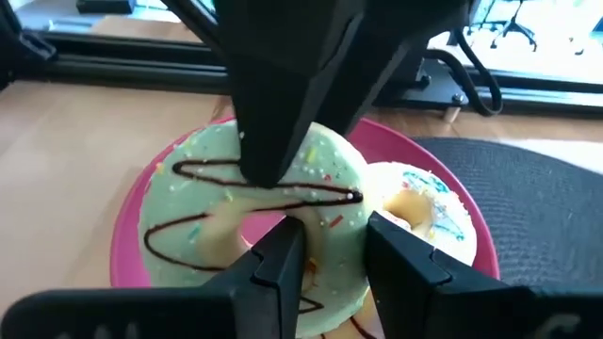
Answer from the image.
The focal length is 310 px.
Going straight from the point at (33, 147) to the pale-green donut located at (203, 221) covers 20 cm.
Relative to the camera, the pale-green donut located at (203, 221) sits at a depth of 10 cm.
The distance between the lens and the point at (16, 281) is 15 cm.
